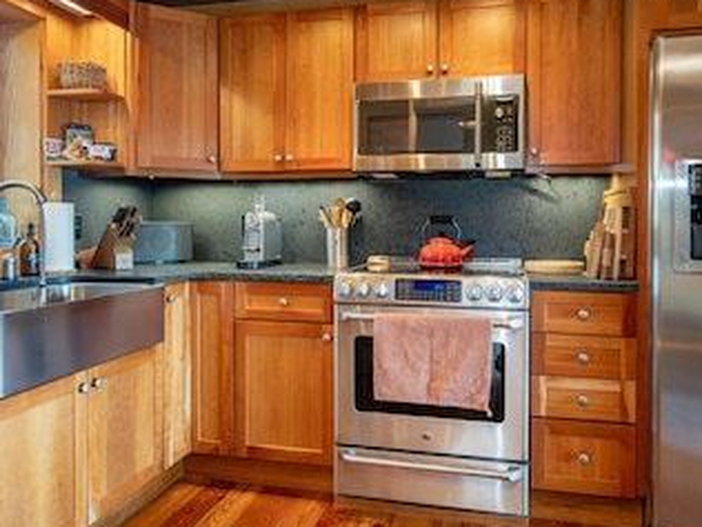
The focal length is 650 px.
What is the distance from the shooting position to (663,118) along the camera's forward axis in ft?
8.01

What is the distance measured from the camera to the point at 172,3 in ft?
11.4

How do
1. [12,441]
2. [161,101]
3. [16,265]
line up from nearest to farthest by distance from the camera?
1. [12,441]
2. [16,265]
3. [161,101]

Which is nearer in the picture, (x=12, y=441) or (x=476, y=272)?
(x=12, y=441)

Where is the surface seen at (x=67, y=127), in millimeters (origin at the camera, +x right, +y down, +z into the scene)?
(-1349, -644, 2967)

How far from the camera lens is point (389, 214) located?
3.41 metres

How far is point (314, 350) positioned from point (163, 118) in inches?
53.4

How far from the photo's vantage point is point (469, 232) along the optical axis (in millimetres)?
3320

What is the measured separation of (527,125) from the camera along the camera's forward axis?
117 inches

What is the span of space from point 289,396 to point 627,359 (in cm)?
141

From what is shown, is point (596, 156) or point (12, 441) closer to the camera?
point (12, 441)

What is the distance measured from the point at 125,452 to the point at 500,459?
149 cm

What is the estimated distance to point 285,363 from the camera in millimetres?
2927

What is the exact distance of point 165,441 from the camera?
2.79 meters

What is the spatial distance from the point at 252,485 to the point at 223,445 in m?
0.24

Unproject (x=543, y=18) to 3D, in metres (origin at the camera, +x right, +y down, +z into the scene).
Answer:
(0.87, -1.12, 2.93)

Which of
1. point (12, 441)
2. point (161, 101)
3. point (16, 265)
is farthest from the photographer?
point (161, 101)

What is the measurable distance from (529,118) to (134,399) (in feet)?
6.91

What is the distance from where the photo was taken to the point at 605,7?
9.44ft

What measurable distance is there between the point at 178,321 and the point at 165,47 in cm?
136

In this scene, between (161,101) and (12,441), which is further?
(161,101)

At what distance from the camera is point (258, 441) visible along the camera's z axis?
2.97 m

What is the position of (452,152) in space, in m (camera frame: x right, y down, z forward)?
(0.46, -0.52, 2.99)
